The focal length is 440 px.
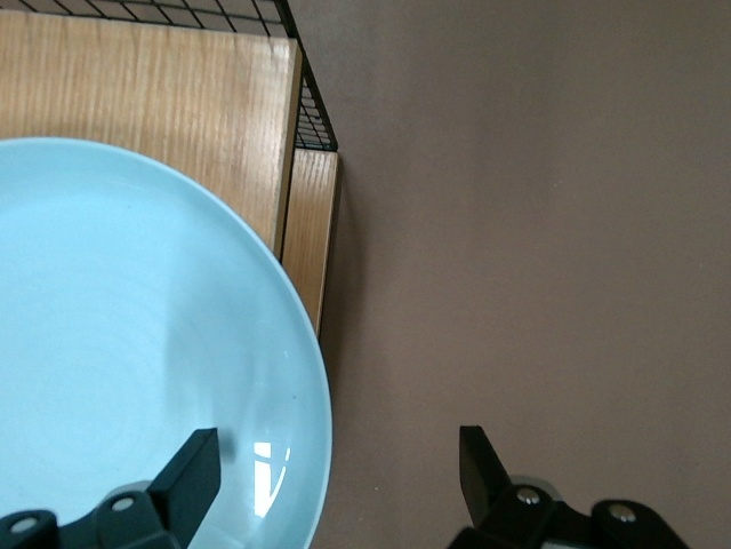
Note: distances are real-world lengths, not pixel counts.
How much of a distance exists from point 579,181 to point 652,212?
2.21 inches

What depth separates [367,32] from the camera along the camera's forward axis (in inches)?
12.34

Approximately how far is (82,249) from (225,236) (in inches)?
2.14

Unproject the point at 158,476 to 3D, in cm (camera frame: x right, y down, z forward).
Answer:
(-5.7, 5.4, 11.9)

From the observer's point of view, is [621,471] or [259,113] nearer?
[259,113]

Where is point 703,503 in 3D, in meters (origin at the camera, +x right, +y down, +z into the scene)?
(0.238, 0.162, 0.312)

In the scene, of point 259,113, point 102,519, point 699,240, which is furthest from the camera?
point 699,240

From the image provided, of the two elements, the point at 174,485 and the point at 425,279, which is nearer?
the point at 174,485

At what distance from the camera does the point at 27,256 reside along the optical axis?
155 millimetres

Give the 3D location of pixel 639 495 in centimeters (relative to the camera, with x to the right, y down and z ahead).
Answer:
(19.4, 15.7, 31.3)

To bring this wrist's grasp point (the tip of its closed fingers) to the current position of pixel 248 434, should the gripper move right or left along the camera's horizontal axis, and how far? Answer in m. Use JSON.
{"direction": "left", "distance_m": 0.031}

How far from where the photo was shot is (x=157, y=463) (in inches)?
6.18

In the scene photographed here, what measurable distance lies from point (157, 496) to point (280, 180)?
0.103 metres

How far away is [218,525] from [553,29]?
355 millimetres

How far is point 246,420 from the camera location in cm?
15.4

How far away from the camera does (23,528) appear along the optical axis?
0.096 meters

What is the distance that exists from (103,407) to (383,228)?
0.207 meters

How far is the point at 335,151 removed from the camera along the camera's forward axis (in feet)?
0.999

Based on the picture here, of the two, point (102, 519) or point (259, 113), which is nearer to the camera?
point (102, 519)

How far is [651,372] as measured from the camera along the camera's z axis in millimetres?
312

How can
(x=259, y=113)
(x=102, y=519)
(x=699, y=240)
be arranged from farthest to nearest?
(x=699, y=240), (x=259, y=113), (x=102, y=519)

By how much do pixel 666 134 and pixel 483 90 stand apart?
0.132 meters

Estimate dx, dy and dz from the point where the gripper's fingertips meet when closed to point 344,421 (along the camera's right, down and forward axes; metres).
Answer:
(-0.007, 0.045, 0.155)

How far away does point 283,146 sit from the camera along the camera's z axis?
0.156 metres

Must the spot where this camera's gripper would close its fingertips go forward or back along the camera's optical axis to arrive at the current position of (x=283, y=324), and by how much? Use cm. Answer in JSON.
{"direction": "back", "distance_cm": 1.8}

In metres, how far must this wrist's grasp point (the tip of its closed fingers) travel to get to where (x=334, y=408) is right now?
0.160

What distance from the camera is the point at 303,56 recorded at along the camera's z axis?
6.63 inches
